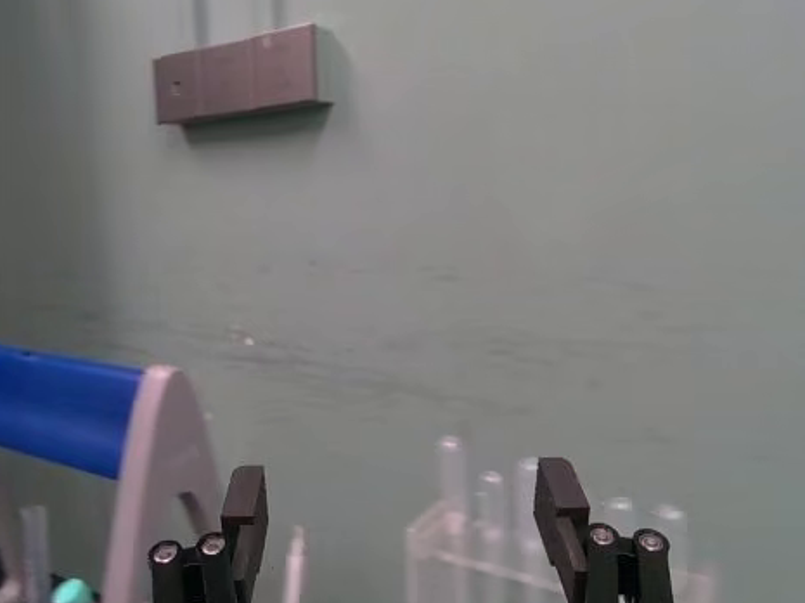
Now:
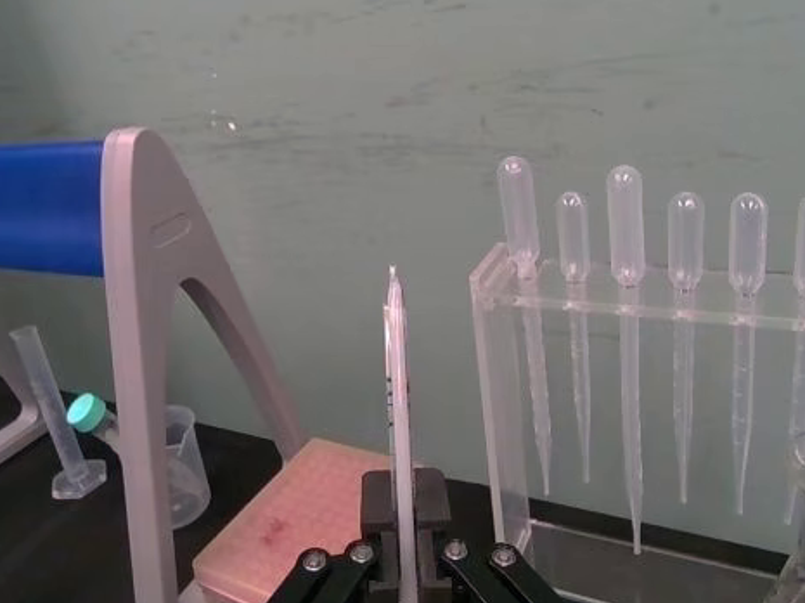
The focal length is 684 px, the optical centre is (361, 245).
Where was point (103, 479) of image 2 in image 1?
out of view
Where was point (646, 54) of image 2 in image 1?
[600, 343]
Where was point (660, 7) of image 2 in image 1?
[612, 308]
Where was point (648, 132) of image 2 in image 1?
[600, 409]
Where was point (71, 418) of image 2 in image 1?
[55, 600]
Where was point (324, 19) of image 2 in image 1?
[341, 269]
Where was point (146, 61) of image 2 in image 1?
[187, 274]
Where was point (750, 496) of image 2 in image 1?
out of view
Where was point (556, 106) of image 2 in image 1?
[525, 373]
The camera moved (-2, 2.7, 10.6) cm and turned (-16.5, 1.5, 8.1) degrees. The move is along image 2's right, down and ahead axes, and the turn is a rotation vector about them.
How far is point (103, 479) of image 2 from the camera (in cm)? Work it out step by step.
Match in image 1: out of view, so can't triangulate
Depth by eye ≈ 52.4 cm
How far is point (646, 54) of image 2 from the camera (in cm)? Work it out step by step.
Match in image 1: (600, 343)
Lens distortion: small
Without the rotation = (600, 343) rotated by (16.5, -1.5, -8.1) degrees = (579, 112)
Disparity in x = 579 − 646 = -67 px
Pixels from centre = 579 − 361 = 218 px
Depth = (focal length × move right − pixels from centre × move ahead) / disparity = (684 × (-2) − 218 × 10.6) / (-67) = (-1368 − 2310.8) / (-67) = -3678.8 / (-67) = 54.9 cm
